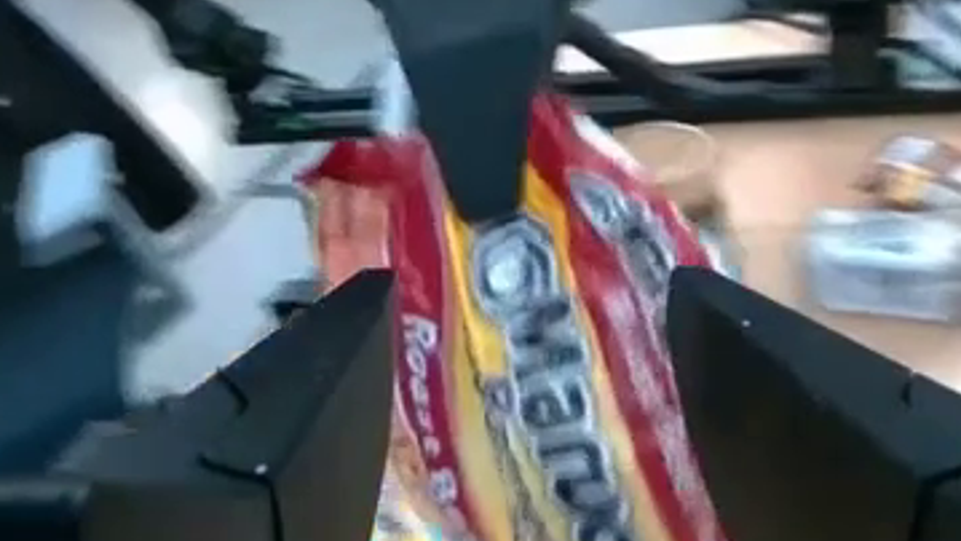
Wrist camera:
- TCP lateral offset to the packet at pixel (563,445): 11 mm to the right
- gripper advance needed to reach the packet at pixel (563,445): 31 mm
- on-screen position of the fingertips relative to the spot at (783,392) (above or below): above
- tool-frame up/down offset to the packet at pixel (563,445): 48 mm down
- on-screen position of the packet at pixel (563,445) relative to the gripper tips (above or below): below
